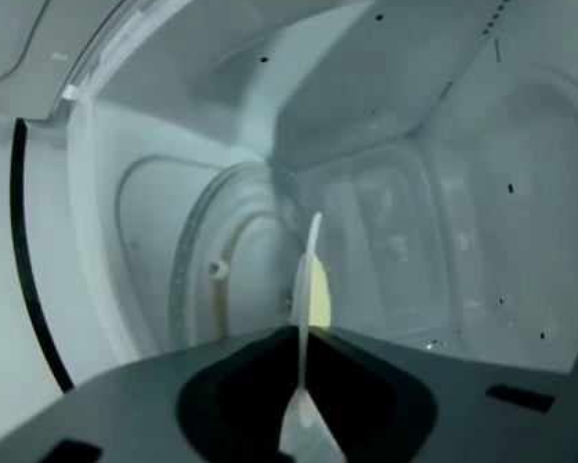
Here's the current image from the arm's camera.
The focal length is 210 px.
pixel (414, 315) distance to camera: 0.256 m
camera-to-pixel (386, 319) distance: 0.270 m
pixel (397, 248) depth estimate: 0.253 m
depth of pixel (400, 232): 0.249 m
